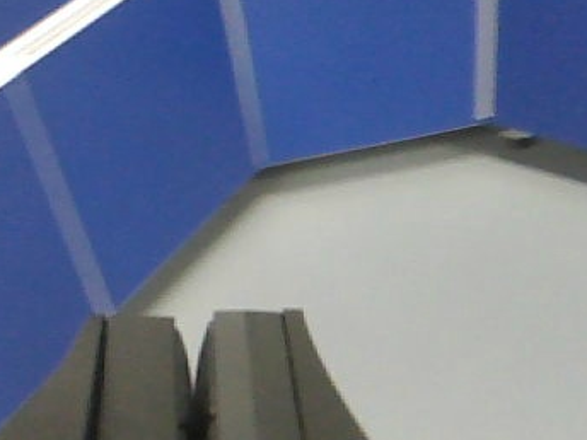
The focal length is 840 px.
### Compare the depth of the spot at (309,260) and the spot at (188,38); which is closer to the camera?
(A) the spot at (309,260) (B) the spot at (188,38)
B

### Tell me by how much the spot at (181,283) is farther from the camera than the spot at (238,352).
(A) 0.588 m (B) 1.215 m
B

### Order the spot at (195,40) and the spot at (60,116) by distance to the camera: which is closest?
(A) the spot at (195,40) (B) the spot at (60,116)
B

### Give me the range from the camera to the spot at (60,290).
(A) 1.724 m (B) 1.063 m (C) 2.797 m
B

